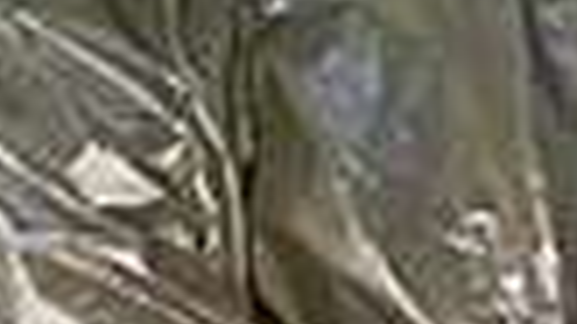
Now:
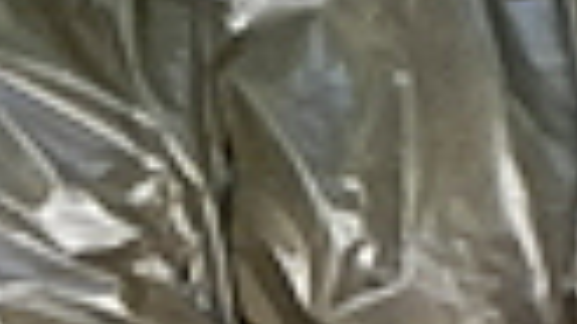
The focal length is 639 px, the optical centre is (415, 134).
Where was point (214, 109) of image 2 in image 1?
[246, 83]
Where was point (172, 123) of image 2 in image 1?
[202, 90]
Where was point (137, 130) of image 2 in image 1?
[169, 95]
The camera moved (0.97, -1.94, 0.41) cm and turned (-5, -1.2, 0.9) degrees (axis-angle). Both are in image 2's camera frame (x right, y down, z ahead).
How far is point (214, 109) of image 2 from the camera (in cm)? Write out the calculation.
Match in image 1: (246, 83)
Lens distortion: small
Corrected for the turn = (246, 83) rotated by (5, 1.2, -0.9) degrees = (257, 29)
Disparity in y = 29 - 109 = -80 px
Pixels from centre = 29 - 134 = -105 px
Depth = (focal length * move down - pixels from centre * move ahead) / disparity = (639 * (-1.94) - (-105) * 0.41) / (-80) = (-1239.66 - (-43.05)) / (-80) = -1196.61 / (-80) = 15.0 cm
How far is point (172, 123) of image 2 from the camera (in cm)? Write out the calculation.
Match in image 1: (202, 90)
Lens distortion: small
Corrected for the turn = (202, 90) rotated by (5, 1.2, -0.9) degrees = (214, 37)
Disparity in y = 37 - 123 = -86 px
Pixels from centre = 37 - 134 = -97 px
Depth = (focal length * move down - pixels from centre * move ahead) / disparity = (639 * (-1.94) - (-97) * 0.41) / (-86) = (-1239.66 - (-39.77)) / (-86) = -1199.89 / (-86) = 14.0 cm
